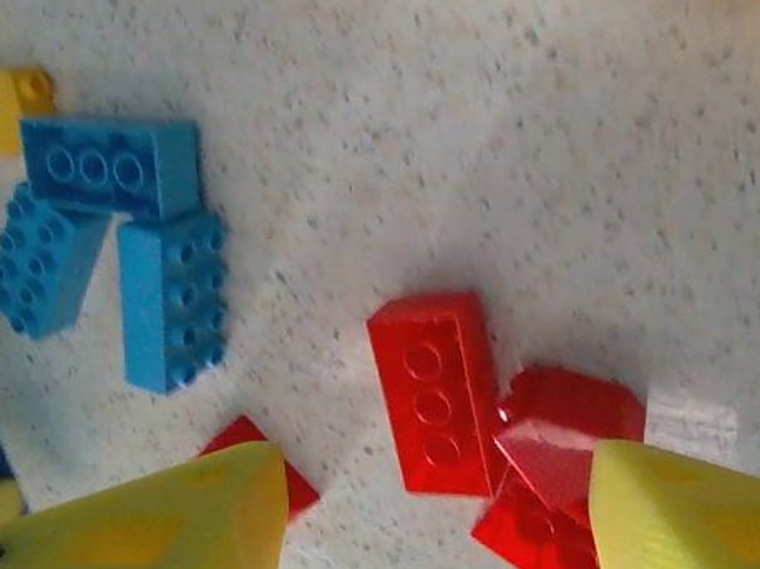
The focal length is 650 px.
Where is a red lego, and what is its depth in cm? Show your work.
Pixel: (430, 337)
Edges: (421, 295), (458, 493)
Span in the image = √((458 - 421)² + (493 - 295)²) = 201 px
True span ≈ 6.6 cm
Distance = focal length · true span / span in the image = 650 · 6.6 / 201 = 21.3 cm
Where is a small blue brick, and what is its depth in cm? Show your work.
Pixel: (171, 271)
Edges: (123, 306), (220, 301)
Span in the image = √((220 - 123)² + (306 - 301)²) = 97 px
True span ≈ 3.5 cm
Distance = focal length · true span / span in the image = 650 · 3.5 / 97 = 23.5 cm
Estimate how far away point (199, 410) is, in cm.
27.6
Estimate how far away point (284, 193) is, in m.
0.231
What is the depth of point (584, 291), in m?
0.202
